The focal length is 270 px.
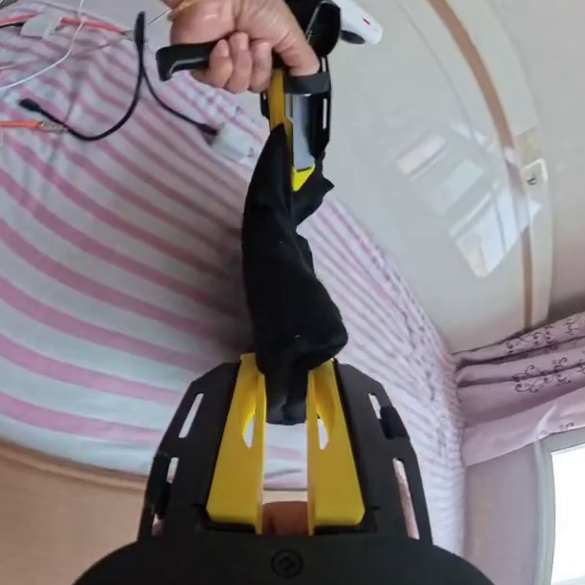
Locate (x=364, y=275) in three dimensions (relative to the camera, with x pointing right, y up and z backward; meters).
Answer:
(0.168, 0.044, -0.624)

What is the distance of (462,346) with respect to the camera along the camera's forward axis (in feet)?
4.07

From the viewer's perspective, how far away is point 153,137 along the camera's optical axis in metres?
0.30

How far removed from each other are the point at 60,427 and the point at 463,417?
156.9 centimetres

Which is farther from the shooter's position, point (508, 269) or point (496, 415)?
point (496, 415)

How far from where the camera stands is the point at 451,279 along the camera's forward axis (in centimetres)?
88.3

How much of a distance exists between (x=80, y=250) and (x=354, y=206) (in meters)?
0.62

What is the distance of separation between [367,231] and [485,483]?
143.2cm

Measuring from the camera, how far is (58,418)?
0.397 feet

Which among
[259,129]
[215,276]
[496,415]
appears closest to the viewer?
[215,276]

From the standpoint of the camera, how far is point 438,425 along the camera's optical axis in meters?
0.72

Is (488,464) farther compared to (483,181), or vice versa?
(488,464)

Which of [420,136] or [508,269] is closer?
[420,136]

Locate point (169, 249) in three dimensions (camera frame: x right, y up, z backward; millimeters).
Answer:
(-123, 48, -256)

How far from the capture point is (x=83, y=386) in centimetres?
14.5

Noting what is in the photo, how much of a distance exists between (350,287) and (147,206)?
0.40m

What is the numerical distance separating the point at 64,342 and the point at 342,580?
21.4cm

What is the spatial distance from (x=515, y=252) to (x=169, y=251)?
1.06 m

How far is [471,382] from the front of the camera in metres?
1.24

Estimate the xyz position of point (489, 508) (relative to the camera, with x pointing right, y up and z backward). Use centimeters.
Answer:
(109.3, -106.0, -86.8)

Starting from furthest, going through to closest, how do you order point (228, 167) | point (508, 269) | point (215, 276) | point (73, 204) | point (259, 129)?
point (508, 269)
point (259, 129)
point (228, 167)
point (215, 276)
point (73, 204)

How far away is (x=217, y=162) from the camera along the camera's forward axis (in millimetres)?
372

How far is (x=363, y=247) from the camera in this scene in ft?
2.20
